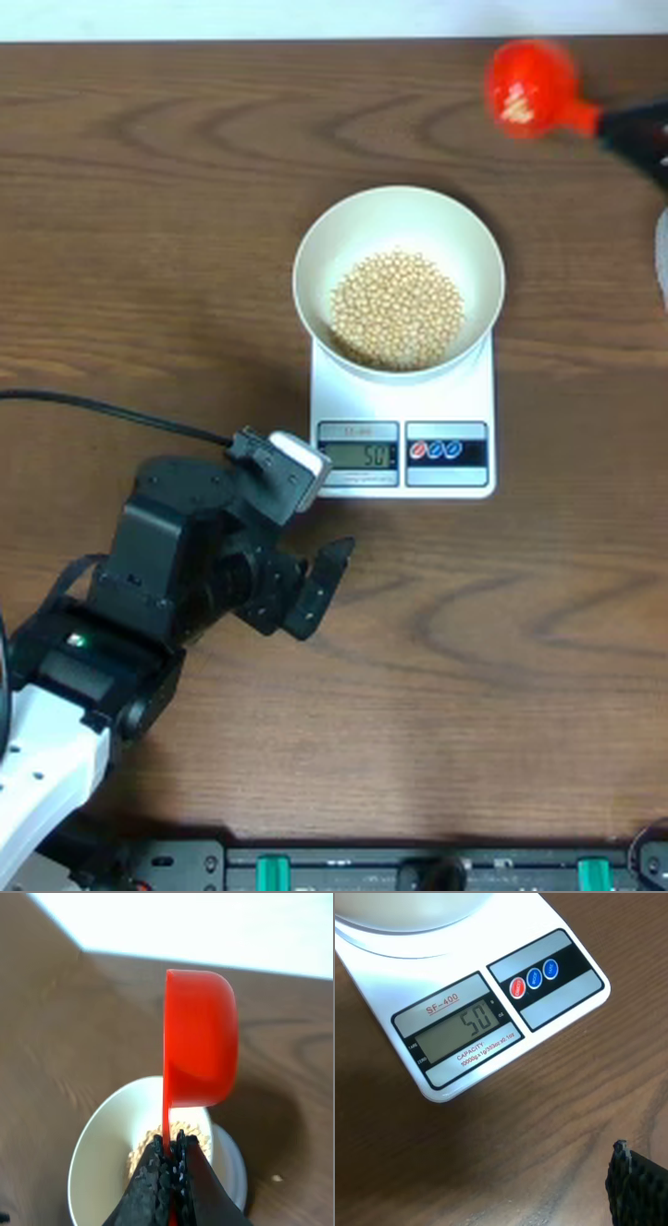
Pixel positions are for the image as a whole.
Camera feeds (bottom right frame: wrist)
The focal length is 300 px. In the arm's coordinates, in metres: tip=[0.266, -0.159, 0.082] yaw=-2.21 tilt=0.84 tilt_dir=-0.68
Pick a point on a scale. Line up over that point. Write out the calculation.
Scale: at (450, 976)
Where the gripper would land: (461, 1173)
Gap right in the picture: about -0.011 m
Gap up in the picture: about 0.120 m
Picture right, in the arm's axes = (cos(yaw), sin(yaw)) = (cos(-2.21), sin(-2.21)) = (-0.597, -0.803)
Picture up, in the arm's axes = (-sin(yaw), cos(yaw)) = (0.803, -0.597)
Move = gap right * picture right + gap up * picture up = -0.011 * (-0.597, -0.803) + 0.120 * (0.803, -0.597) = (0.103, -0.063) m
Goal = tip + move = (0.266, -0.159) + (0.103, -0.063) = (0.369, -0.222) m
Distance to move = sqrt(0.103^2 + (-0.063)^2) = 0.121 m
Lined up already (within 0.02 m)? 0.121 >= 0.02, so no
